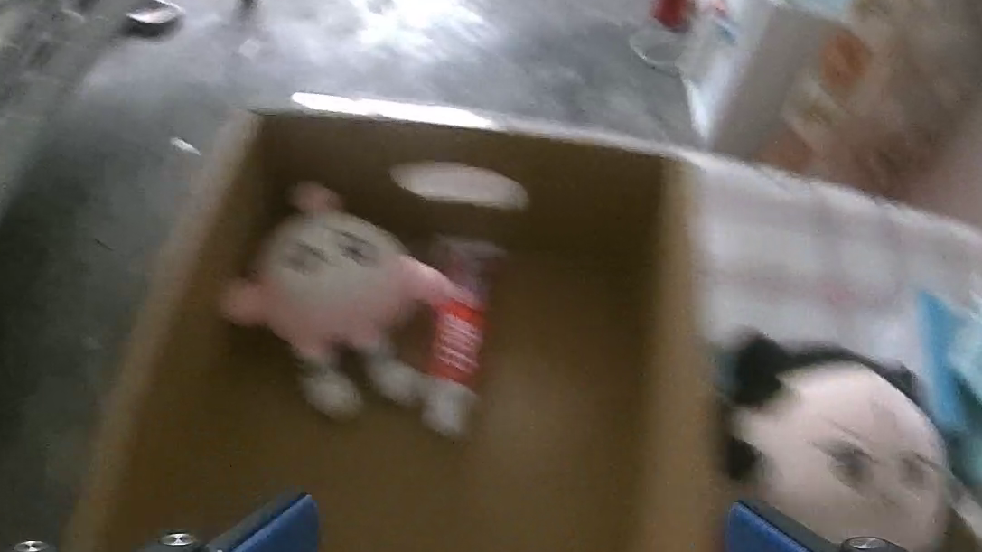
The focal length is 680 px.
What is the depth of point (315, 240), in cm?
38.0
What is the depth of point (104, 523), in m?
0.254
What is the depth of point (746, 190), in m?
0.530
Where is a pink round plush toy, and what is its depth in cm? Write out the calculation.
Pixel: (332, 284)
Endpoints: (302, 370), (394, 239)
Size in the image = √((394 − 302)² + (370 − 239)²) = 160 px
True size ≈ 9.7 cm
Depth = focal length × true size ÷ size in the image = 680 × 9.7 ÷ 160 = 41.2 cm
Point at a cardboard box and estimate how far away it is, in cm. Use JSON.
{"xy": [548, 548], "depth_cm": 37.6}
